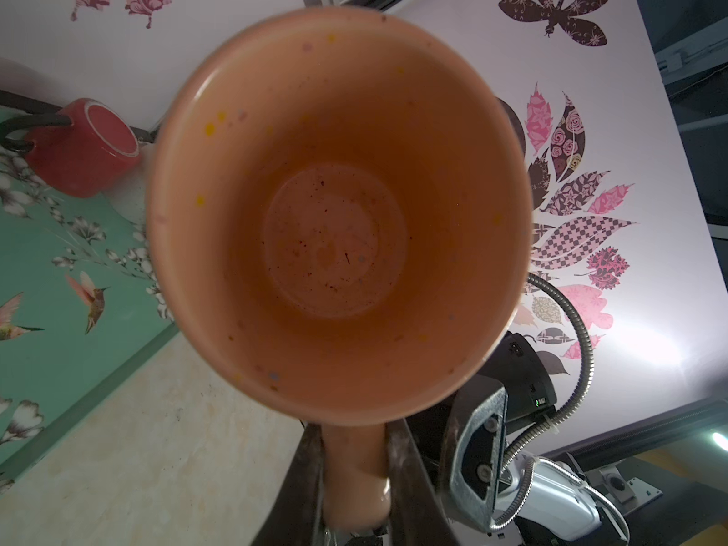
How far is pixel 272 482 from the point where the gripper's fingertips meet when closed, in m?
0.541

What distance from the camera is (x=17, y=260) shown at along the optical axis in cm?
28.9

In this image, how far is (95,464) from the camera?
296 millimetres

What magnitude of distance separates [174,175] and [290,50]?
36 mm

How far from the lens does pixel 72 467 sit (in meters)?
0.278

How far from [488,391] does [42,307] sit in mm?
414

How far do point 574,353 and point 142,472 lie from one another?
0.819 metres

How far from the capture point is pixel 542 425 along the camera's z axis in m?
0.249

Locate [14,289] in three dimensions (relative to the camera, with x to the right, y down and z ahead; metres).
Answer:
(-0.338, 0.015, 0.280)

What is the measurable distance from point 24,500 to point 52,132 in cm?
34.3

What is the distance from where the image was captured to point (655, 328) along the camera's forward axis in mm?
699

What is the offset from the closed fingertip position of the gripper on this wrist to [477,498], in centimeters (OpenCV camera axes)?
(5.7, 5.0, 5.1)

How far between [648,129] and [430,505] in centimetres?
83.7

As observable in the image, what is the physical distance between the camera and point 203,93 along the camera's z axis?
60 mm

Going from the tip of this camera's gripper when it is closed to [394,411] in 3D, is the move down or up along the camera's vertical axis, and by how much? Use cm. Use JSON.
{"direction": "up", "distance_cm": 1.8}

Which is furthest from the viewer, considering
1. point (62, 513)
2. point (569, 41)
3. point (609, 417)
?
point (609, 417)

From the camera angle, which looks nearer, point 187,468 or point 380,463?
point 380,463

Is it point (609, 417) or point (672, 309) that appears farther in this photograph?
point (609, 417)

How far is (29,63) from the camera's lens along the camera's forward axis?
0.358 m

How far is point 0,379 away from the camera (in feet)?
0.818

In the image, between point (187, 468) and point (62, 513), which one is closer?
point (62, 513)

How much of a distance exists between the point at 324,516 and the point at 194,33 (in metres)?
0.635

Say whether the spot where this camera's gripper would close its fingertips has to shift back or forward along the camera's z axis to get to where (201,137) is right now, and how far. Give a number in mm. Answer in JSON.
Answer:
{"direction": "back", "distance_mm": 31}

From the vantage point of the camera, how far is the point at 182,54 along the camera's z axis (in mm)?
494

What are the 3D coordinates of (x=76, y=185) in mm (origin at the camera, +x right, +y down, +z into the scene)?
(-361, -103, 360)

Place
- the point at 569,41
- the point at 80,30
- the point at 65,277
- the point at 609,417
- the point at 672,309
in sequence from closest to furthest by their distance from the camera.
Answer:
the point at 65,277
the point at 80,30
the point at 569,41
the point at 672,309
the point at 609,417

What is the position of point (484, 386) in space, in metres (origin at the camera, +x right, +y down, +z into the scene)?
(0.062, 0.055, 0.164)
